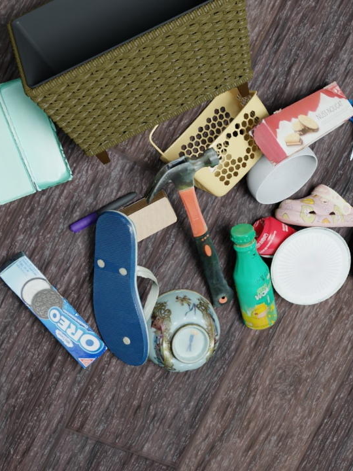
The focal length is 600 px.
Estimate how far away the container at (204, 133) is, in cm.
104.5
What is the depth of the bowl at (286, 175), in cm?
110.4
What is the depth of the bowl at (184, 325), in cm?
110.7
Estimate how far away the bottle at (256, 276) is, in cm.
111.4
